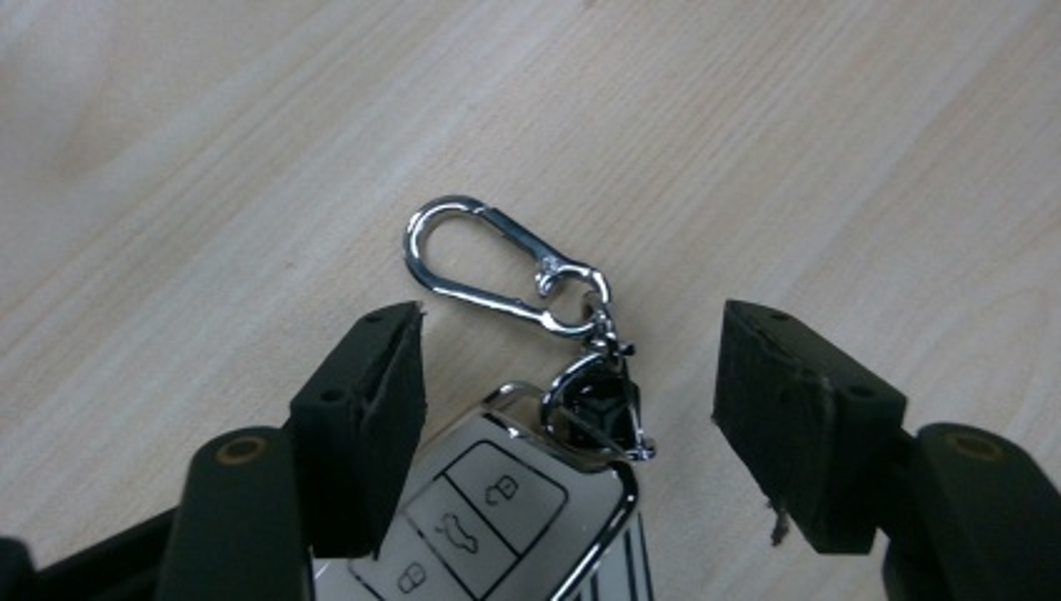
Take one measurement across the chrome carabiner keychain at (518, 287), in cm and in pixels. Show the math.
Actual span ≈ 7.2 cm
Edges: (443, 199), (654, 447)
Span in the image = √((654 - 443)² + (447 - 199)²) = 326 px
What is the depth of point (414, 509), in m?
0.101
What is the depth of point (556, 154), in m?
0.125
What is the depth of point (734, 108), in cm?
13.0
